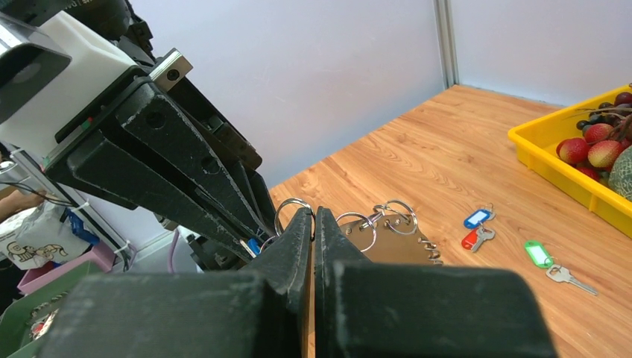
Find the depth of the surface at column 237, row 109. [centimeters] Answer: It's about 76.5 centimeters away.
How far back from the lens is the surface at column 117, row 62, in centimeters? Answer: 13.6 centimeters, roughly.
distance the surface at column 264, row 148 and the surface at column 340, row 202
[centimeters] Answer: Just about 26.5 centimeters.
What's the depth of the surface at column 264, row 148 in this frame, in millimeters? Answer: Roughly 831 millimeters.
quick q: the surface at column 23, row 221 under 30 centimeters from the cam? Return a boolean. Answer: False
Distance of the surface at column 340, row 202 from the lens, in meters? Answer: Close to 0.688 meters.
